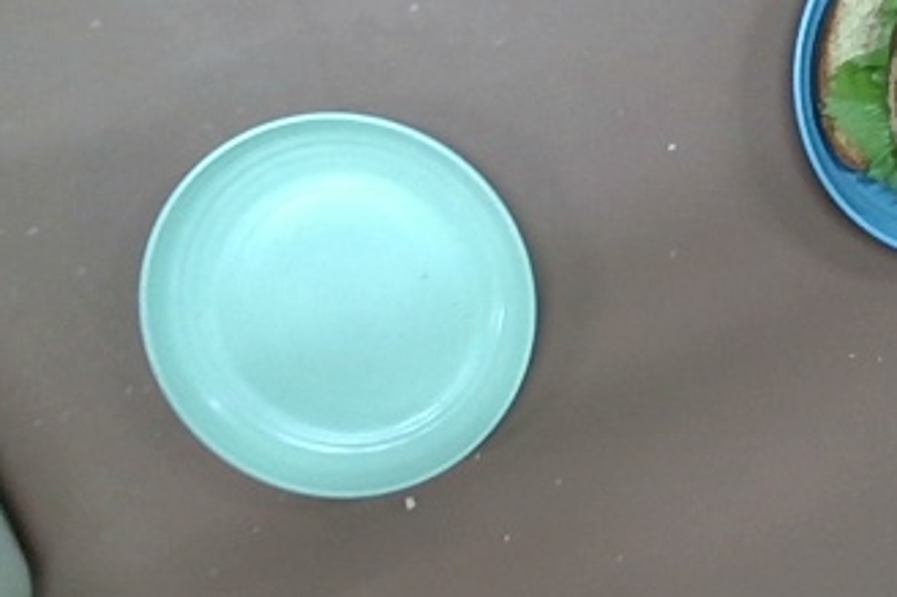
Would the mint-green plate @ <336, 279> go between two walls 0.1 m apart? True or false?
False.
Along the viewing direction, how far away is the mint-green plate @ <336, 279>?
Depth: 0.549 m.
